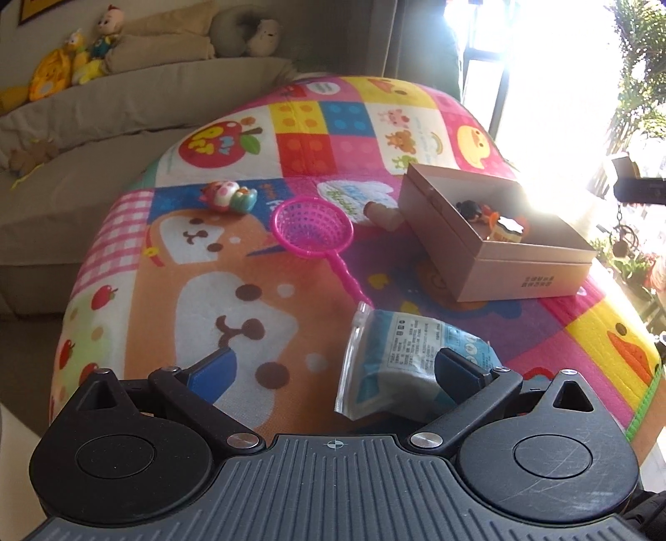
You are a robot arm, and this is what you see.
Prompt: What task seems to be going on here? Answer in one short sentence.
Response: You seem to be picking up small items from the mat, perhaps to put them in the open box.

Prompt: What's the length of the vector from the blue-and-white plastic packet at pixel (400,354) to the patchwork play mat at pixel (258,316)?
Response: 0.120m

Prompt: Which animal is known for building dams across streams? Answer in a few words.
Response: The beaver

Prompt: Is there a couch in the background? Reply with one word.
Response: Yes

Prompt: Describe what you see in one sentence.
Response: A black gripper is in front of a colorful cartoon-patterned mat holding a pink scoop with holes, a plastic packet, a small toy and an open box, with a beige sofa and a bright window behind.

